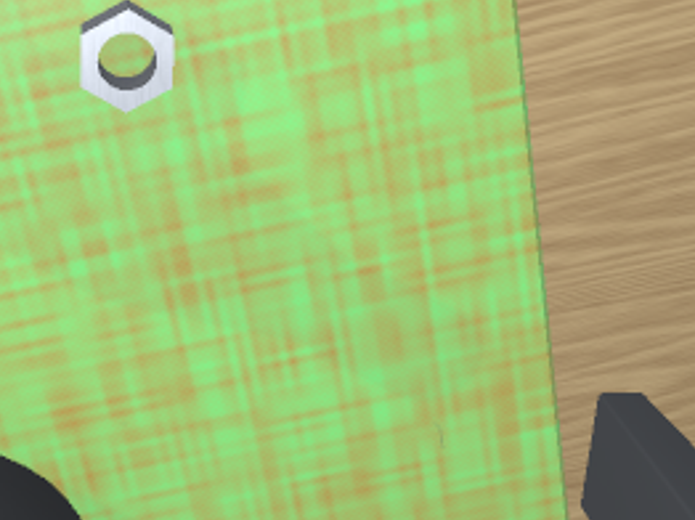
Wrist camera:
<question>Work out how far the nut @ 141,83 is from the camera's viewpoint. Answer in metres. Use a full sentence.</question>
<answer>Relative to the camera, the nut @ 141,83 sits at a depth of 0.311 metres.</answer>
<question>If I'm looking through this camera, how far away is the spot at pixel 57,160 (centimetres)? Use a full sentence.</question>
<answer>The range from the camera to the spot at pixel 57,160 is 32.7 centimetres.</answer>
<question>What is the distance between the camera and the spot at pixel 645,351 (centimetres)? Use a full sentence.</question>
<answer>The distance from the camera to the spot at pixel 645,351 is 141.3 centimetres.</answer>
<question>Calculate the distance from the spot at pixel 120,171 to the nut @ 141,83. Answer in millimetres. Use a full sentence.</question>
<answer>As the crow flies, the spot at pixel 120,171 to the nut @ 141,83 is 33 millimetres.</answer>
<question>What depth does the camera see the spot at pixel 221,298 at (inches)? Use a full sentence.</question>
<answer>The spot at pixel 221,298 is at a depth of 14.1 inches.</answer>
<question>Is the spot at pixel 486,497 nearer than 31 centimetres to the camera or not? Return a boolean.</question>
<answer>false</answer>
